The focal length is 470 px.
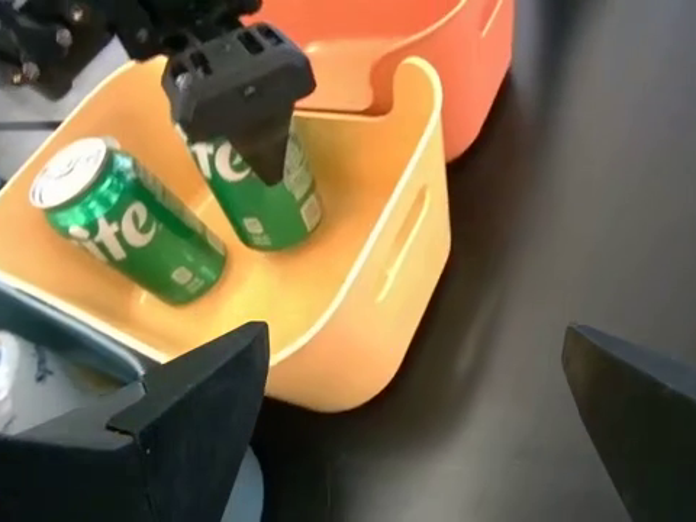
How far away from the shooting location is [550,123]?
0.34 metres

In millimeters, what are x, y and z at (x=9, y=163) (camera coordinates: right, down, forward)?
(-1638, -475, 2352)

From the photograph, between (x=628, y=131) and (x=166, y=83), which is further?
(x=628, y=131)

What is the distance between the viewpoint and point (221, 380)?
82mm

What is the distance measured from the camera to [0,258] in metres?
0.30

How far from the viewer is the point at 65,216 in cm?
28.9

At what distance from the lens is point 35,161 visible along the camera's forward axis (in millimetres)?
336

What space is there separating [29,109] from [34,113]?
0.07 m

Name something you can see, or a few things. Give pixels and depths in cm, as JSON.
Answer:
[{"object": "green can", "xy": [131, 218], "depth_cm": 30.0}]

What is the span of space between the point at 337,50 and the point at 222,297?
284 mm

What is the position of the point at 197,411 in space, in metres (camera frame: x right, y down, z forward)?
(-0.023, 0.024, 0.074)

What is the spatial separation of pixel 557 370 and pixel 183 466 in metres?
0.23

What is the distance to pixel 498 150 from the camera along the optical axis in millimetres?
343

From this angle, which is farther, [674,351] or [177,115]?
[674,351]

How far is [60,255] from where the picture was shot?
344mm

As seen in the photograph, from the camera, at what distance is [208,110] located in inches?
7.13

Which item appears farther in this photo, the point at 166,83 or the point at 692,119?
the point at 692,119

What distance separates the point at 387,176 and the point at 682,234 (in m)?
0.18
